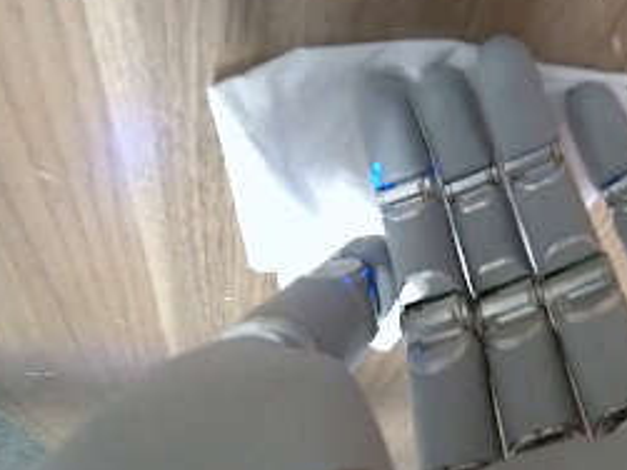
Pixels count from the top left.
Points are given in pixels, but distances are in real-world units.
Prompt: How much distance lies between the spot at (148, 333) and the spot at (423, 91), point to point? No need to be exact.
Response: ~203 millimeters

Prompt: How much distance lies between the spot at (236, 28) and the spot at (116, 68), point to point? No need to be exact.
Response: ~31 millimeters

Prompt: How much distance lies between the spot at (121, 143) and the spot at (550, 76), point to point? No need to be exact.
Response: ~115 millimeters

Prompt: Camera-to-spot at (148, 333) range? No need to be exact.
Response: ~292 millimeters

